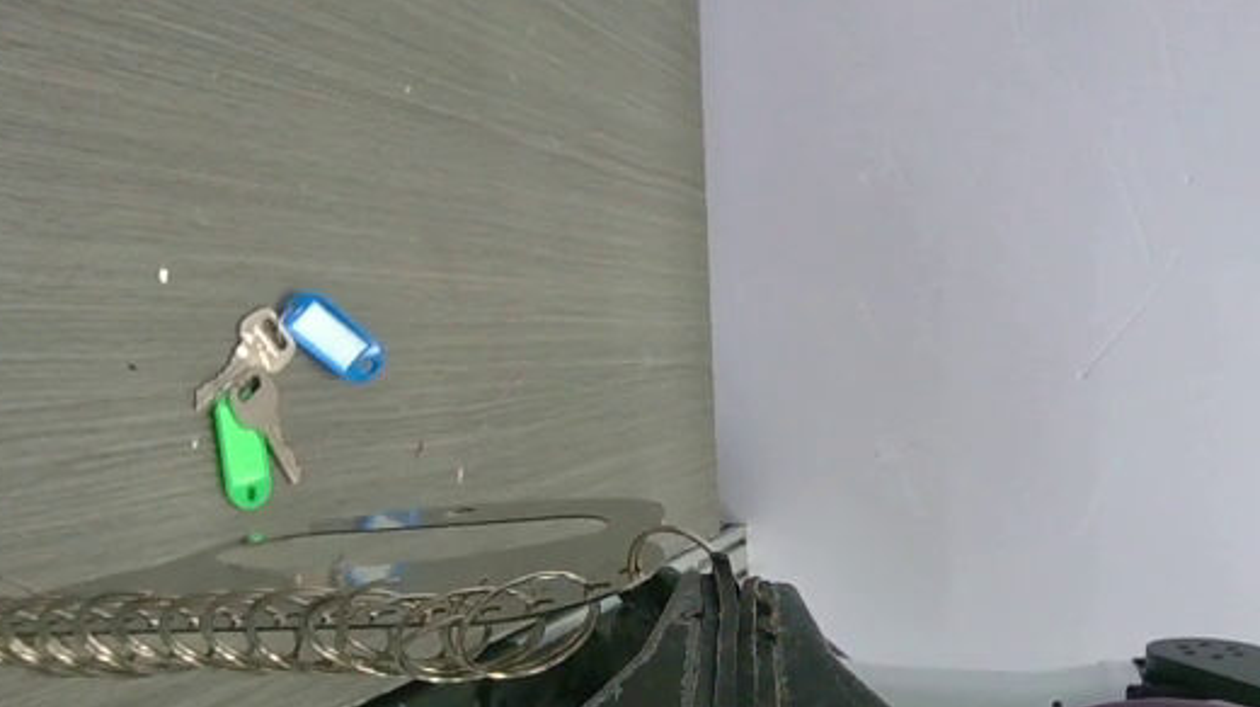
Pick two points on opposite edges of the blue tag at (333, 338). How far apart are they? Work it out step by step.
Physical span: about 4.7 cm
Edge pixels: (287, 300), (374, 373)
Span in pixels = sqrt((374 - 287)^2 + (373 - 300)^2) = 114 px
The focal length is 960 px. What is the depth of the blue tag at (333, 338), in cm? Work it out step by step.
Distance from the camera = focal length * physical span / span in pixels = 960 * 4.7 / 114 = 39.6 cm
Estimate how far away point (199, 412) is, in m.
0.355
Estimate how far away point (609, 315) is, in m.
0.650
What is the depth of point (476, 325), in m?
0.511
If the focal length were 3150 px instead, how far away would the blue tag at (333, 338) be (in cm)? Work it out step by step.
Distance from the camera = focal length * physical span / span in pixels = 3150 * 4.7 / 114 = 129.9 cm
